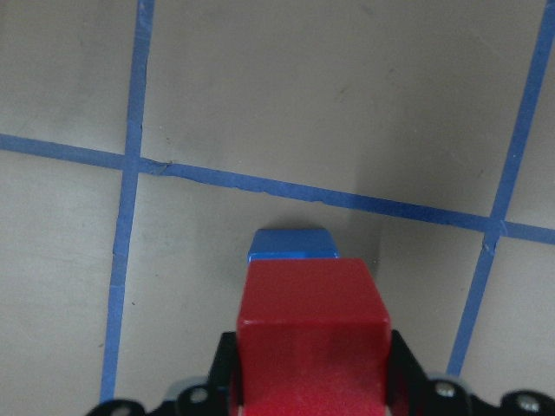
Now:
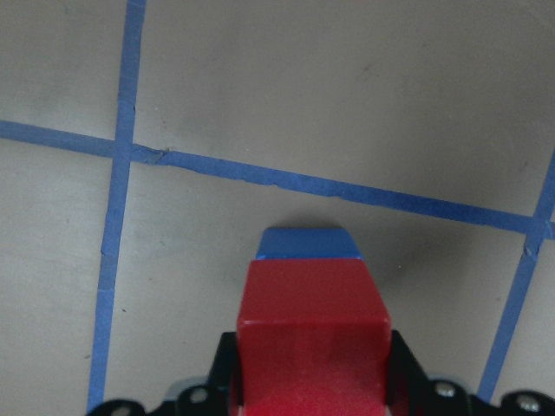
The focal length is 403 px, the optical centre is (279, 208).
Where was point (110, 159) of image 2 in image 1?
[120, 171]
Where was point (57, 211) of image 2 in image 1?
[74, 216]
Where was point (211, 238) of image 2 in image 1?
[209, 239]
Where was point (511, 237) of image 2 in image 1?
[471, 235]
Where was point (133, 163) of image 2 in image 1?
[140, 174]
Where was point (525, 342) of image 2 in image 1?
[487, 327]
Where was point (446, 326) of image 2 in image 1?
[416, 313]
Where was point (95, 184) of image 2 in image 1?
[108, 192]
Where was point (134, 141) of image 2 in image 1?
[142, 155]
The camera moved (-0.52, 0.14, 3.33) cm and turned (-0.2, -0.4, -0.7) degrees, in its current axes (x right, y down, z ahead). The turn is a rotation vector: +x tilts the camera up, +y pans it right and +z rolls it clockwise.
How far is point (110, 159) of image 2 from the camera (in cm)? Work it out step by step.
Match in image 1: (120, 171)
Lens distortion: small
Corrected for the turn = (120, 171) rotated by (0.2, 0.4, 0.7) degrees = (124, 168)
Disparity in x = 124 - 110 = 14 px
Pixels from centre = 124 - 279 = -155 px
Depth = (focal length * move right - pixels from centre * move ahead) / disparity = (403 * (-0.52) - (-155) * 3.33) / 14 = (-209.56 - (-516.15)) / 14 = 306.59 / 14 = 21.9 cm
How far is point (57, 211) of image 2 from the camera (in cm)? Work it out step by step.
Match in image 1: (74, 216)
Lens distortion: small
Corrected for the turn = (74, 216) rotated by (0.2, 0.4, 0.7) degrees = (77, 212)
Disparity in x = 77 - 57 = 20 px
Pixels from centre = 77 - 279 = -202 px
Depth = (focal length * move right - pixels from centre * move ahead) / disparity = (403 * (-0.52) - (-202) * 3.33) / 20 = (-209.56 - (-672.66)) / 20 = 463.1 / 20 = 23.2 cm
